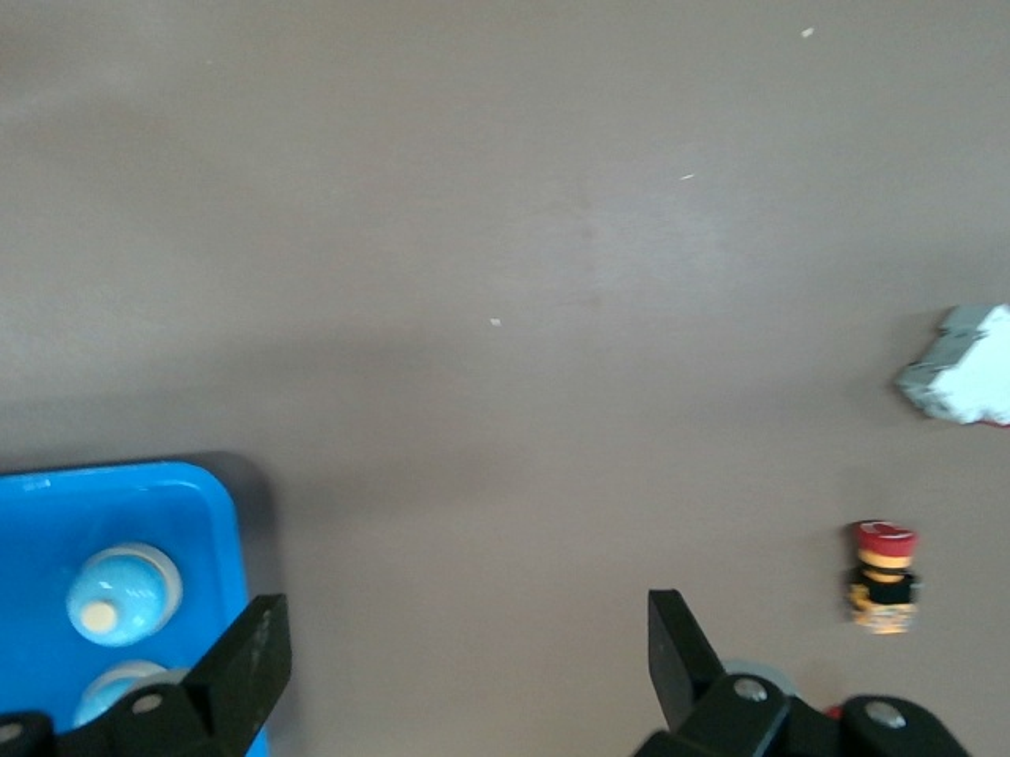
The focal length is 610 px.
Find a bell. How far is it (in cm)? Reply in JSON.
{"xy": [123, 593], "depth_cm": 38.4}
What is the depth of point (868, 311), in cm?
44.5
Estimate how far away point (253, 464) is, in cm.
42.1
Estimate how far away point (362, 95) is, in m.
0.400
